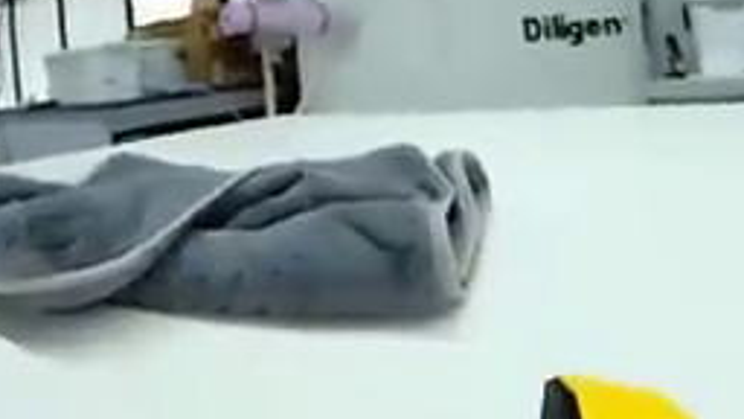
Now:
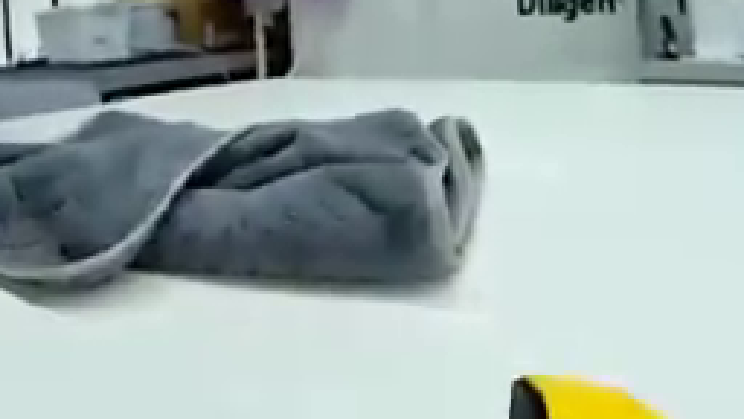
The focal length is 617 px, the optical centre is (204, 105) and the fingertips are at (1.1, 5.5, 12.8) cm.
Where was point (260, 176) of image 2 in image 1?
[267, 215]
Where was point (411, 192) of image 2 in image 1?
[415, 229]
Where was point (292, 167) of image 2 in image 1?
[299, 206]
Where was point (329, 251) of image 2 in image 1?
[336, 289]
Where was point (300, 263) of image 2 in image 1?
[308, 301]
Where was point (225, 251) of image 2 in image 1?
[234, 291]
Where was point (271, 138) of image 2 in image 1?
[277, 179]
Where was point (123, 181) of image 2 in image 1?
[132, 222]
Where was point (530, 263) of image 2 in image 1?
[537, 291]
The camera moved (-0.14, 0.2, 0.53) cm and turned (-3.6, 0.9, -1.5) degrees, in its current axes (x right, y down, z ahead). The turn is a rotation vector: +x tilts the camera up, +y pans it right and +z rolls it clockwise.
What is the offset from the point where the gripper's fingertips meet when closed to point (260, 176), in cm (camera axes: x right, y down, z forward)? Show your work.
Match in image 1: (267, 215)
Lens distortion: small
Corrected for the turn = (267, 215) rotated by (3.6, -0.9, 1.5) degrees = (254, 177)
Disparity in x = 254 - 260 = -6 px, too small to triangulate
Depth by eye ≈ 29.7 cm
Right of the camera = (x - centre x) · depth / focal length = (260 - 204) · 29.7 / 617 = 2.7 cm
Down from the camera = (y - centre y) · depth / focal length = (176 - 105) · 29.7 / 617 = 3.4 cm
From the fingertips = (right, down, depth) - fingertips = (2.7, 3.4, 29.7) - (1.1, 5.5, 12.8) = (1.6, -2.1, 16.9) cm
Between the fingers? no
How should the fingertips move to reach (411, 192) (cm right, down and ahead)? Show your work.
Match in image 1: (415, 229)
Lens distortion: too large to triangulate
Depth by eye ≈ 22.7 cm
Right of the camera ≈ 7.9 cm
Down from the camera ≈ 3.4 cm
From the fingertips = (right, down, depth) - fingertips = (7.9, 3.4, 22.7) - (1.1, 5.5, 12.8) = (6.8, -2.1, 9.9) cm
Between the fingers? no
